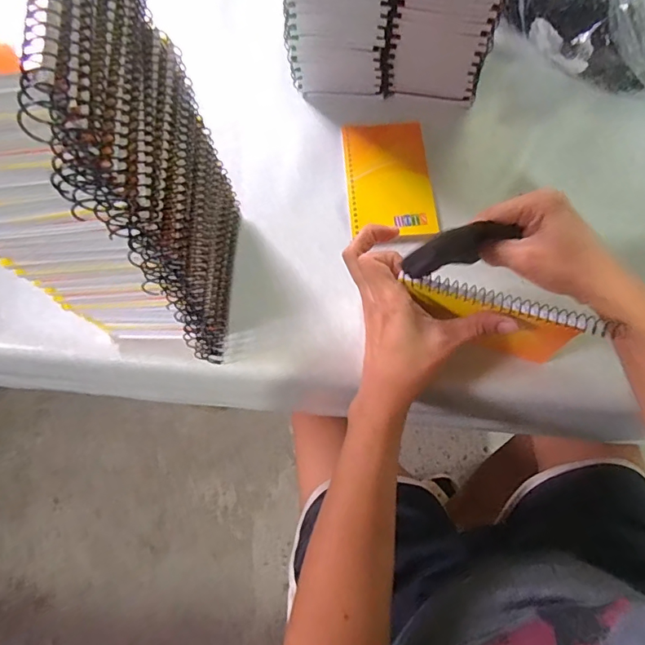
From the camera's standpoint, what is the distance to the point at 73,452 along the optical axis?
45.16 inches

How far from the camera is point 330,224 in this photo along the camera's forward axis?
0.432 metres

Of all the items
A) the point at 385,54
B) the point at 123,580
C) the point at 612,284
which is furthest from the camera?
the point at 123,580

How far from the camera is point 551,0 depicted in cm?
43.4

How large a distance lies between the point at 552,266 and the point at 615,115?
0.909ft

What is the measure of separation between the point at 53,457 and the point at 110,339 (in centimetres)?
89.8

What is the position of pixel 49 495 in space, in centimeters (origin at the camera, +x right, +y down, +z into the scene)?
(-59.2, 37.4, 113.4)

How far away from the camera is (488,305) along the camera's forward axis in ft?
1.056

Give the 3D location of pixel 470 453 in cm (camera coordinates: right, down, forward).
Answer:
(35.4, 30.7, 111.4)

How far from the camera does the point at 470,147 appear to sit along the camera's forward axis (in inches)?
17.89

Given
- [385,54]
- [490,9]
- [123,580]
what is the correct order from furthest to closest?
[123,580] → [385,54] → [490,9]

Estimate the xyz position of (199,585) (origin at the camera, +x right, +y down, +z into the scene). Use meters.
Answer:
(-0.252, 0.550, 1.073)

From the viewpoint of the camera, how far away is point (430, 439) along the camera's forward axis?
113.1cm

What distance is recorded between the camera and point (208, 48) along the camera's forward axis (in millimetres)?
509

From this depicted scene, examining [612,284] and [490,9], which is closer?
[612,284]

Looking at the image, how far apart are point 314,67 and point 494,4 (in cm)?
17.6

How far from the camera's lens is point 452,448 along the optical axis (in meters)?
1.122

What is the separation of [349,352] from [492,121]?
291 millimetres

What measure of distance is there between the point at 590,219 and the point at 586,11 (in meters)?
0.217

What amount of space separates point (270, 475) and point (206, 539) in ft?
0.601

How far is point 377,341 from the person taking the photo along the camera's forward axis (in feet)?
1.111

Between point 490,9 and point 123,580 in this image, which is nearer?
point 490,9
